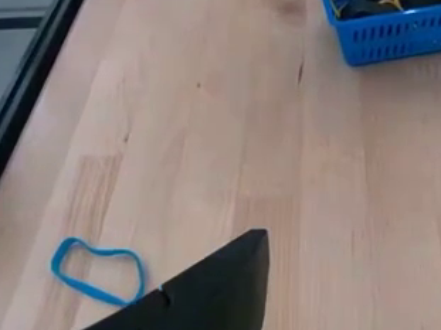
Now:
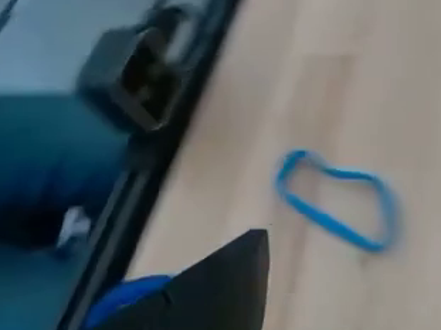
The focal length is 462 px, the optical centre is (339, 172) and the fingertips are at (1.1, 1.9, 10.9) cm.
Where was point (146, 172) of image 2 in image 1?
out of view
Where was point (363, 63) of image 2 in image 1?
[128, 159]
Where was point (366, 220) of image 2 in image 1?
[123, 286]
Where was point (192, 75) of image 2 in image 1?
out of view
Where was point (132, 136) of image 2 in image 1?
out of view
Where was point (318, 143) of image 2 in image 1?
[88, 230]
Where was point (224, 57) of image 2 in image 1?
[11, 164]
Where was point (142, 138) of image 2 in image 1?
out of view
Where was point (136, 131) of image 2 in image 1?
out of view
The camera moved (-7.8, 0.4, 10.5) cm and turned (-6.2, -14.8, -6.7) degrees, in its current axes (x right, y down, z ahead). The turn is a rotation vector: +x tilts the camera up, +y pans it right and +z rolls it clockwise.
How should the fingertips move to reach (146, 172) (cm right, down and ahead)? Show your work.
Match in image 1: out of view, so can't triangulate
Estimated depth: about 26.3 cm
Right of the camera = (x - centre x) * depth / focal length = (146 - 339) * 26.3 / 462 = -11.0 cm
Down from the camera = (y - centre y) * depth / focal length = (172 - 172) * 26.3 / 462 = 0.0 cm
From the fingertips = (right, down, depth) - fingertips = (-11.0, 0.0, 26.3) - (1.1, 1.9, 10.9) = (-12.1, -1.9, 15.4) cm
Would closing now pinch that exact spot? no
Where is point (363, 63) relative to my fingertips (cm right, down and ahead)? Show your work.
Match in image 1: (128, 159)
Lens distortion: small
Corrected for the turn = (128, 159) rotated by (6.2, 14.8, 6.7) degrees = (264, 95)
Shift in x = 264 - 363 = -99 px
Pixels from centre = 264 - 339 = -75 px
Depth = (focal length * move right - pixels from centre * move ahead) / shift = (462 * (-7.8) - (-75) * 10.5) / (-99) = (-3603.6 - (-787.5)) / (-99) = -2816.1 / (-99) = 28.4 cm
Right of the camera = (x - centre x) * depth / focal length = (363 - 339) * 28.4 / 462 = 1.5 cm
Down from the camera = (y - centre y) * depth / focal length = (63 - 172) * 28.4 / 462 = -6.7 cm
From the fingertips = (right, down, depth) - fingertips = (1.5, -6.7, 28.4) - (1.1, 1.9, 10.9) = (0.4, -8.6, 17.5) cm
Would closing now pinch that exact spot? no
